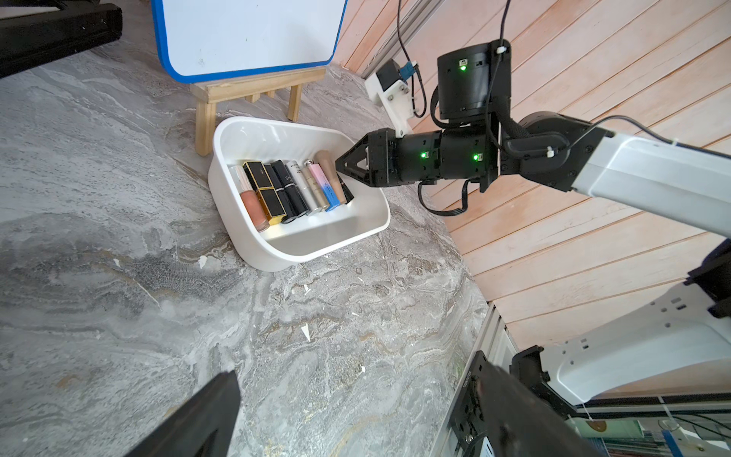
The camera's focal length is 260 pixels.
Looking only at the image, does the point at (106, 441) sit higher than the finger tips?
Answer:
No.
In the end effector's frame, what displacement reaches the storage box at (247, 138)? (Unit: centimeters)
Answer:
12.2 cm to the left, 4.8 cm up and 23.4 cm forward.
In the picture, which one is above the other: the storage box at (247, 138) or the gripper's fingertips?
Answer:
The storage box at (247, 138).
